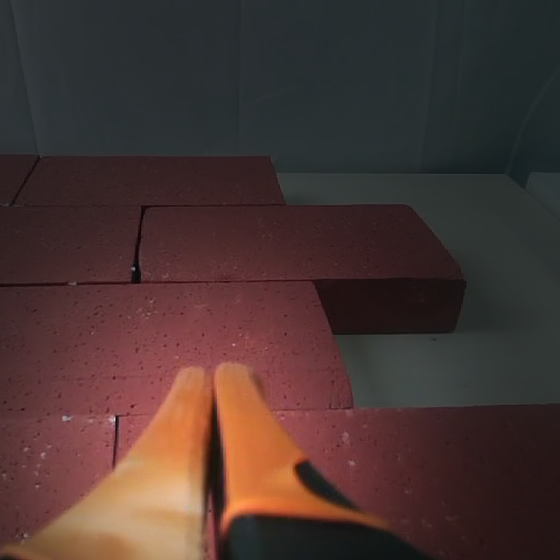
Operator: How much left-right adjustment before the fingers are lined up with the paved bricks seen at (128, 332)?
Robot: left: 5.2 cm
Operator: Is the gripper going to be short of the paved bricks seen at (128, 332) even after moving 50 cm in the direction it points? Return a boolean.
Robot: false
